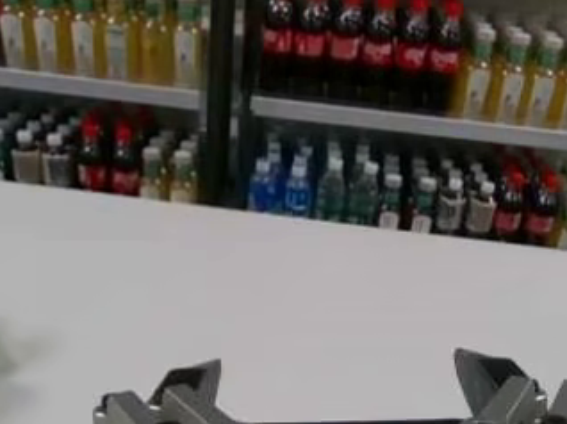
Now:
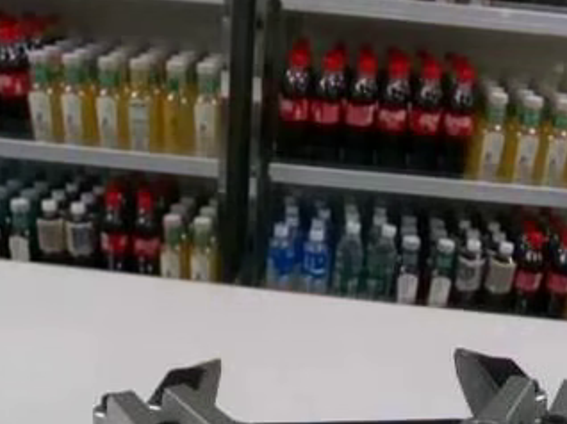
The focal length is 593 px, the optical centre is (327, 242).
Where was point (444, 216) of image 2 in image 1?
[427, 155]
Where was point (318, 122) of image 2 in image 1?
[302, 54]
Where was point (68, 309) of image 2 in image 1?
[46, 225]
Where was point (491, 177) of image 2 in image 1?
[475, 115]
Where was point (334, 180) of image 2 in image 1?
[317, 115]
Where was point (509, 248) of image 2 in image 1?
[490, 188]
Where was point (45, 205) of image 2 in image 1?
[20, 136]
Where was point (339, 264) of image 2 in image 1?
[321, 201]
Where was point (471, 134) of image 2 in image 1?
[457, 71]
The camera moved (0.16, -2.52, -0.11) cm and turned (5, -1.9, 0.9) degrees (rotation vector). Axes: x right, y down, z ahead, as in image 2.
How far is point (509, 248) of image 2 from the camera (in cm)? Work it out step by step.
Same point in image 1: (490, 188)
Lens distortion: small
Without the rotation = (490, 188) rotated by (-5, 1.9, -0.9) degrees = (510, 237)
Shift in y = 237 - 248 = -11 px
Pixels from centre = 237 - 242 = -5 px
Depth = (focal length · move down - pixels from centre · move ahead) / shift = (593 · (-2.52) - (-5) · (-0.11)) / (-11) = (-1494.36 - 0.55) / (-11) = -1494.91 / (-11) = 135.9 cm
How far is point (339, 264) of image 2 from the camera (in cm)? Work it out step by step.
Same point in image 1: (321, 201)
Lens distortion: small
Without the rotation = (321, 201) rotated by (-5, 1.9, -0.9) degrees = (340, 253)
Shift in y = 253 - 264 = -11 px
Pixels from centre = 253 - 242 = 11 px
Depth = (focal length · move down - pixels from centre · move ahead) / shift = (593 · (-2.52) - 11 · (-0.11)) / (-11) = (-1494.36 - (-1.21)) / (-11) = -1493.15 / (-11) = 135.7 cm
